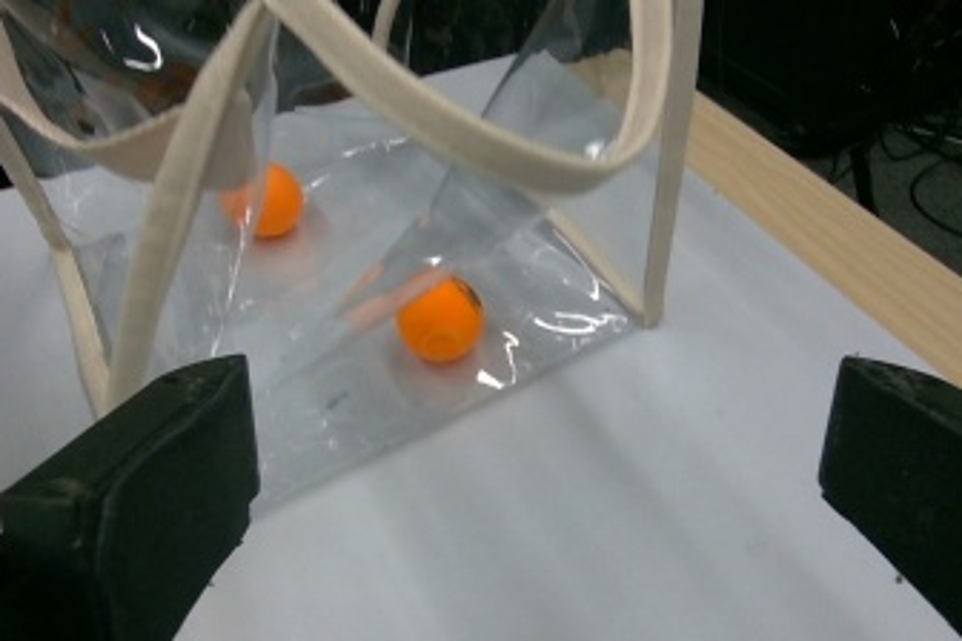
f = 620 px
Taking the camera as the origin, where is the orange ball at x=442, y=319? Express it as x, y, z in centimeters along x right, y down, z forward. -> (-1.9, -1.0, 27.2)
